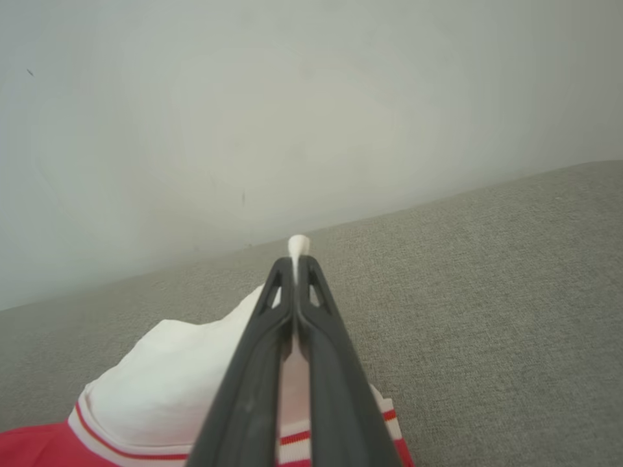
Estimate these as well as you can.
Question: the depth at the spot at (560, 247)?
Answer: 220 millimetres

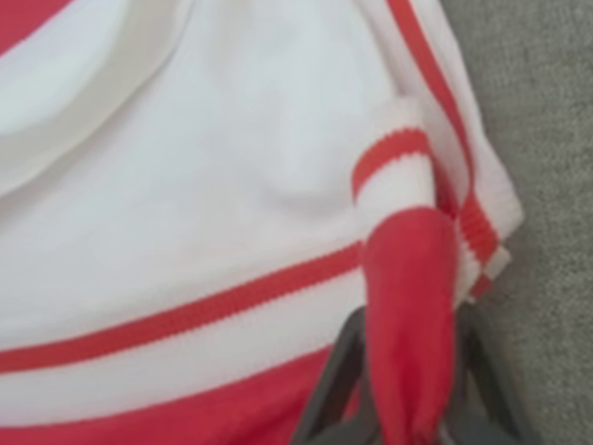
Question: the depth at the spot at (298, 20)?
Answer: 128 millimetres

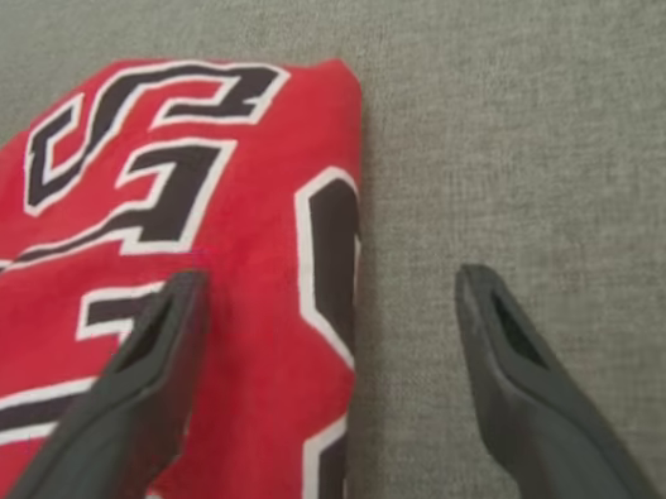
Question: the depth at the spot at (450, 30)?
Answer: 156 millimetres

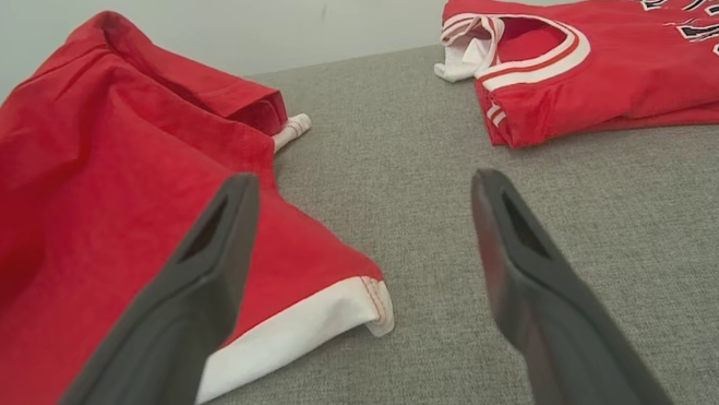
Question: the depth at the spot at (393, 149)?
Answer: 300 millimetres

